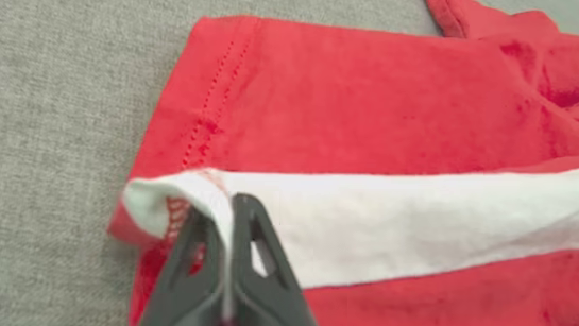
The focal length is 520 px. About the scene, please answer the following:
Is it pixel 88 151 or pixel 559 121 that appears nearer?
pixel 88 151

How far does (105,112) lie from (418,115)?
96 mm

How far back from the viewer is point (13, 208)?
4.39 inches

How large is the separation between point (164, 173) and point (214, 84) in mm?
32

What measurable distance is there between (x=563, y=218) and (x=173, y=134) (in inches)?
4.39

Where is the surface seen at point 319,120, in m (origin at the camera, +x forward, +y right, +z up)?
(0.156, 0.009, 0.013)

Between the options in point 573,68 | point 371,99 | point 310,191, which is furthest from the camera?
point 573,68

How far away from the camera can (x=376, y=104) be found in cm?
16.6

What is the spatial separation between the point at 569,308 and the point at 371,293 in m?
0.076

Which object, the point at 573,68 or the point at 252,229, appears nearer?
the point at 252,229

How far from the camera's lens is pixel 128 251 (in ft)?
0.394

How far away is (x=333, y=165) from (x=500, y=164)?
0.211ft

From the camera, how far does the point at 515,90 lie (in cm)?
19.1

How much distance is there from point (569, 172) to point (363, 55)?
70 mm

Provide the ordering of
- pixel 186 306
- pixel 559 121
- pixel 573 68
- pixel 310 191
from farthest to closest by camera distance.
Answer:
1. pixel 573 68
2. pixel 559 121
3. pixel 310 191
4. pixel 186 306

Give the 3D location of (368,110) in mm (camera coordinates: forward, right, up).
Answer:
(164, 24, 16)

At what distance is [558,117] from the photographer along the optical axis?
0.201 metres

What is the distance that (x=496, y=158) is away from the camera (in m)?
0.181

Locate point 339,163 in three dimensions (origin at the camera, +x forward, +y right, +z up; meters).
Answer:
(0.153, 0.014, 0.000)

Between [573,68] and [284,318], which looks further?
[573,68]

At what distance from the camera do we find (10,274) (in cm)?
10.4

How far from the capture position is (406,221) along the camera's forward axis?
135mm

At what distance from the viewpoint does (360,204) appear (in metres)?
0.130
